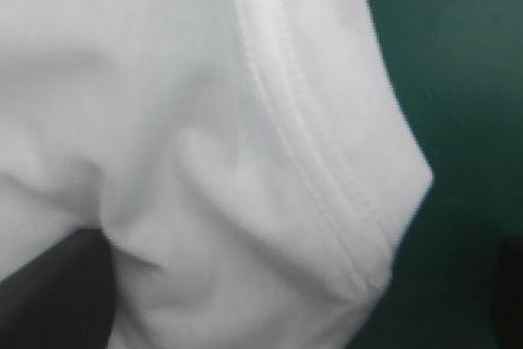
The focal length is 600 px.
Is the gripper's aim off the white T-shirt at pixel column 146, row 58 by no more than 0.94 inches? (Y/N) N
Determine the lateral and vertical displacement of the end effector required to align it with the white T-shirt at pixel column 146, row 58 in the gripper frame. 1.2 inches left, 1.7 inches up
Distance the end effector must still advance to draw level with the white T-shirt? Roughly 0.3 inches
